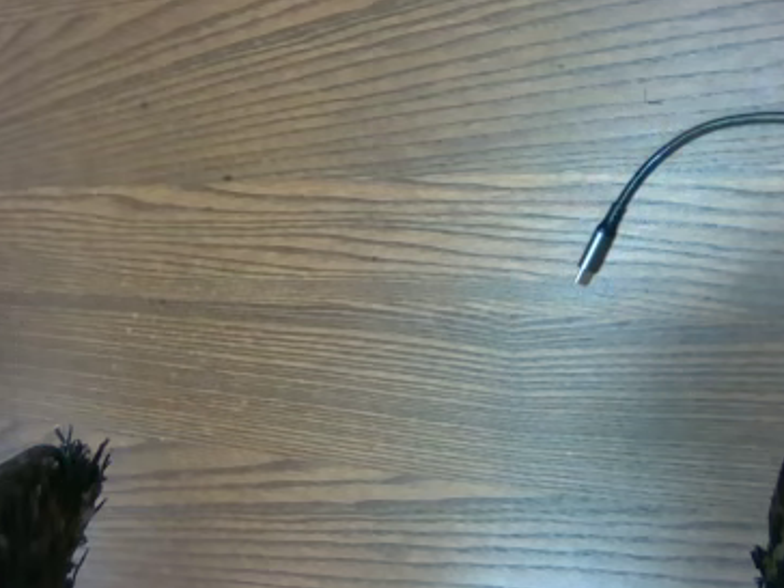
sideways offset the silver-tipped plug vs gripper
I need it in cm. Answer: right 8.1
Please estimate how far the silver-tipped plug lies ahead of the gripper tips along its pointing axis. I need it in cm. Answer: 24.2
